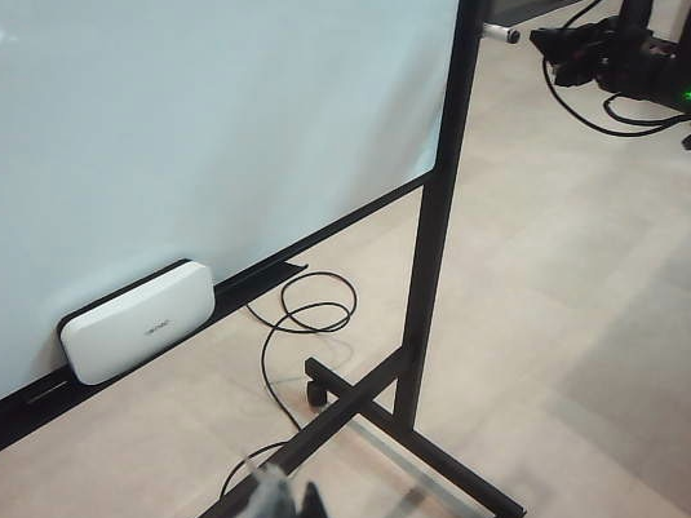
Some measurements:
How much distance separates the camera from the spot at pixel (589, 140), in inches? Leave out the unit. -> 101.5
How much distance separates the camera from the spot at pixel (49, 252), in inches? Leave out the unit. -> 16.8
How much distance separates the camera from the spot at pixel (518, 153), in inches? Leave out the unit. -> 96.7
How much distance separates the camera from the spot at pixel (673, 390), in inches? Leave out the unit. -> 54.8
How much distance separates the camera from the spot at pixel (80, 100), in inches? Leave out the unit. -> 15.6
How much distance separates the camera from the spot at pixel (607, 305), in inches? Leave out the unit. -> 64.9
